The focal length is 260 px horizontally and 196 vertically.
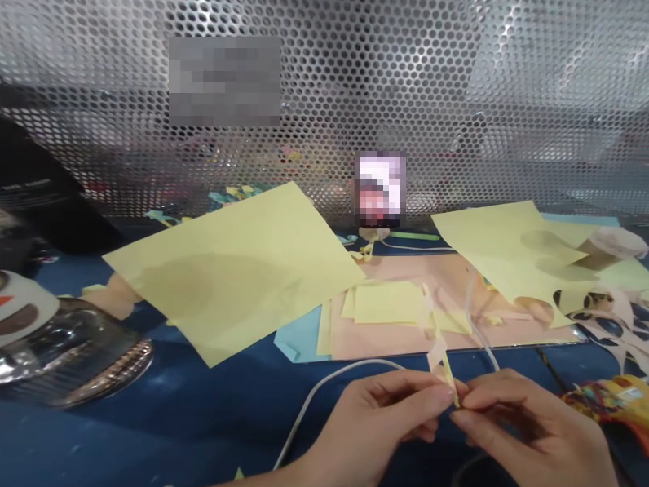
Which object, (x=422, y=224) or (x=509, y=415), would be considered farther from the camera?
(x=422, y=224)

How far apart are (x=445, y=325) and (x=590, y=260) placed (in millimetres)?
294

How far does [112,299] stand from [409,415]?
377mm

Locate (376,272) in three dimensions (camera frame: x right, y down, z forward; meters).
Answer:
(0.084, 0.061, 0.393)

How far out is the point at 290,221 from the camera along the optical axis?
34.5 cm

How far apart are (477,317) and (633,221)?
60.2 cm

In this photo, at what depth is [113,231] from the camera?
561mm

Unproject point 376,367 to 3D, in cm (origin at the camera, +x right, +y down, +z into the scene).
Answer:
(5.2, 16.4, 24.3)

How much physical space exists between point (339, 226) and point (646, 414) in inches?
20.15

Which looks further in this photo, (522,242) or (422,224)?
(422,224)

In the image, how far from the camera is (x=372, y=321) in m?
0.311

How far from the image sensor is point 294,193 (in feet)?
1.110

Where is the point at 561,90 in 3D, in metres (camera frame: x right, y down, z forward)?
(0.377, -0.328, 0.353)

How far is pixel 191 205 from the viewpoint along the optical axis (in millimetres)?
652

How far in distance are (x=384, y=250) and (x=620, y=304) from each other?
343mm

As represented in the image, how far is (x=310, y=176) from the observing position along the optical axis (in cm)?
54.2

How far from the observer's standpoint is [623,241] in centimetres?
29.2

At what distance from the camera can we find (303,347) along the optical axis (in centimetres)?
29.2

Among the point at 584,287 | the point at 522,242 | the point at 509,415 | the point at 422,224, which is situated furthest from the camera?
the point at 422,224

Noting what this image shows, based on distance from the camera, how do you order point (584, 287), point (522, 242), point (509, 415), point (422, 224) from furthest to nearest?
point (422, 224) → point (522, 242) → point (584, 287) → point (509, 415)

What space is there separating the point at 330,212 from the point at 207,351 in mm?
356

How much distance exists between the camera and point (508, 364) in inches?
9.34
